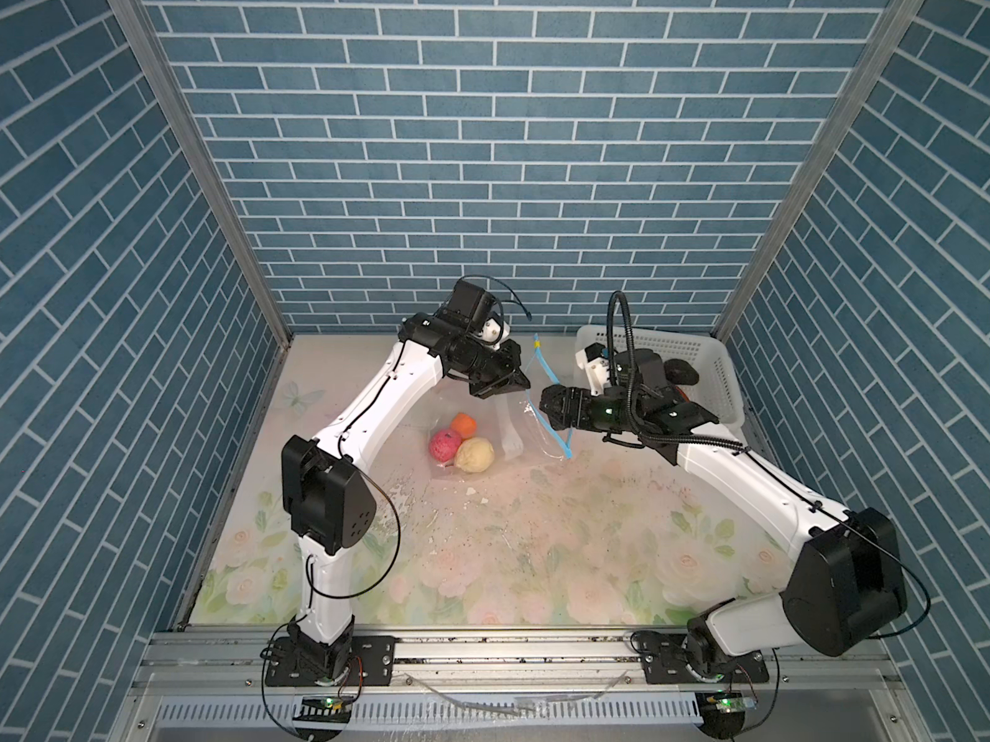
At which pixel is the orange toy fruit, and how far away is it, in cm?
(466, 427), 98.5 cm
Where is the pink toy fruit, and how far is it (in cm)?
(443, 445), 94.6 cm
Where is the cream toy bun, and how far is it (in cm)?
(473, 455), 94.1 cm
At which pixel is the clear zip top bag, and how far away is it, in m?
(471, 435), 0.961 m
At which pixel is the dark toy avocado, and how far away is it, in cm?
(678, 371), 109.2 cm
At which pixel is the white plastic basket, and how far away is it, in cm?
(719, 395), 103.5 cm
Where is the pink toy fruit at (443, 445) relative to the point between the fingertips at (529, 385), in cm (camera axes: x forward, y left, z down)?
13.2, 16.5, 12.7
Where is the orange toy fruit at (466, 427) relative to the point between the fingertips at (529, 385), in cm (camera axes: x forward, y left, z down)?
17.1, 11.9, 9.3
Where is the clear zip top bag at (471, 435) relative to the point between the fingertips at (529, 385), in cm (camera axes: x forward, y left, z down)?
14.7, 10.7, 10.9
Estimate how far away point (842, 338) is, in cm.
84.5
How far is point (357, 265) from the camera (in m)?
1.097
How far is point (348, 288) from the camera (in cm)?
115.0
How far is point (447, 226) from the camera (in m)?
1.020
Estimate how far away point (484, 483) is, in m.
0.959
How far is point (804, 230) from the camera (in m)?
0.949
